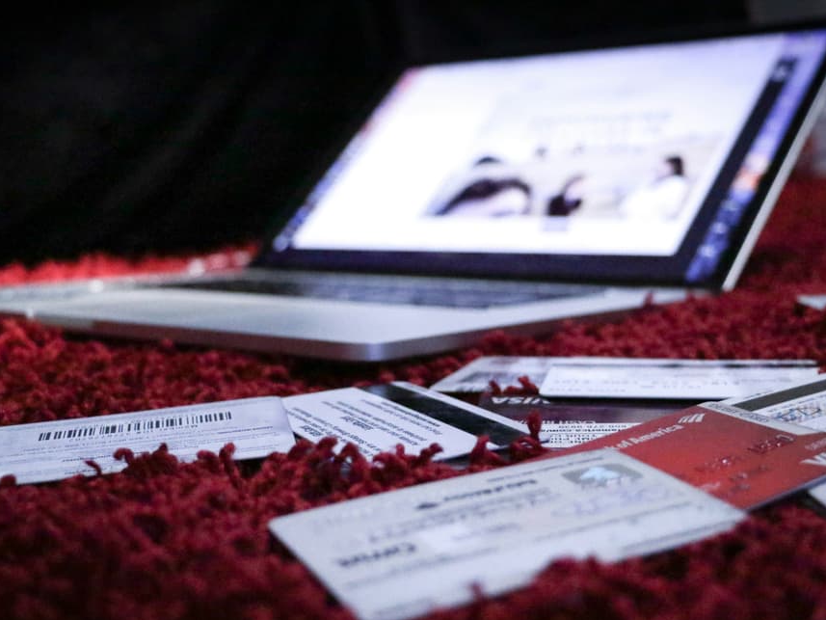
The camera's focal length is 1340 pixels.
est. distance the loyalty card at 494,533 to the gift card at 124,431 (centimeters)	11.2
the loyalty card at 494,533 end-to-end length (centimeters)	9.4
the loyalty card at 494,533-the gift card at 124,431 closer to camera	loyalty card
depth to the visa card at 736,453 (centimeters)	30.9
